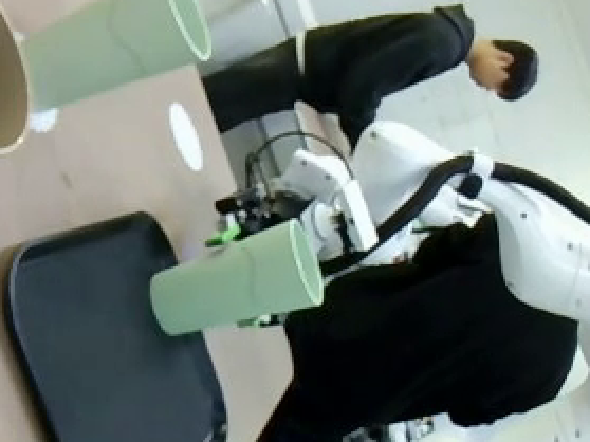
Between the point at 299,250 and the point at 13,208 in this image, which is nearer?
the point at 13,208

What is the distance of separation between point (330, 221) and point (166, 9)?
34.9 centimetres

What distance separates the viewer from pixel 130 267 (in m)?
0.735

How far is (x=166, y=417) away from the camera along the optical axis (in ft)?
2.308

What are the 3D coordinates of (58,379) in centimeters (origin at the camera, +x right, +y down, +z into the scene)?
(-17.5, 11.6, 54.5)

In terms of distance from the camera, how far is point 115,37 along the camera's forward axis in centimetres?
58.5

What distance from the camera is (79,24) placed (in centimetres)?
59.3

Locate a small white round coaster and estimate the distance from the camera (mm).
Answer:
(187, 134), 1064 mm

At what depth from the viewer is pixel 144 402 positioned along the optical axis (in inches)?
26.35

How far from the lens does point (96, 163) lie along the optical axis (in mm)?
736

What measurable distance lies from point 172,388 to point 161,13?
364 millimetres

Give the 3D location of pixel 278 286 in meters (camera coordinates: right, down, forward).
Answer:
(-0.016, 0.061, 0.720)

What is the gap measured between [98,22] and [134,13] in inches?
1.25

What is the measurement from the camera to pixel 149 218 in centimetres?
79.2

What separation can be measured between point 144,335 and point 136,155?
229mm

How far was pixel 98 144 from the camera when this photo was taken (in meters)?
0.758

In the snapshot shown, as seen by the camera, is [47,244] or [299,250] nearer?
[47,244]
